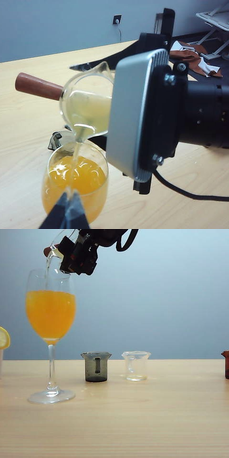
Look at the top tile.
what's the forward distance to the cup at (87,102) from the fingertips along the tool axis 0.113 meters.
